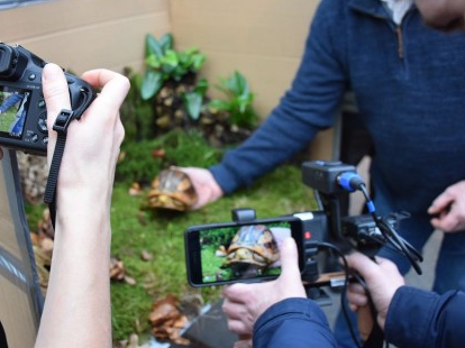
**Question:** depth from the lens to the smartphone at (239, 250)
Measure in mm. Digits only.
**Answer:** 902

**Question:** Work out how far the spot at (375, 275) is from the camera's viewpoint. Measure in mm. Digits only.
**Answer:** 929

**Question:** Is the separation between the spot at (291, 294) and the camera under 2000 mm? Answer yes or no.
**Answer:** Yes

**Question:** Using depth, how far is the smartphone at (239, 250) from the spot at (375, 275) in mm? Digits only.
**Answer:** 171

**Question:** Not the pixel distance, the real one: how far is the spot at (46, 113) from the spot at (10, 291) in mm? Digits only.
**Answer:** 211

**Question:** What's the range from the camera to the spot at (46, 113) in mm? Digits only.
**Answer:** 767

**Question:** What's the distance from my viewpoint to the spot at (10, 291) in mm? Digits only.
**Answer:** 840

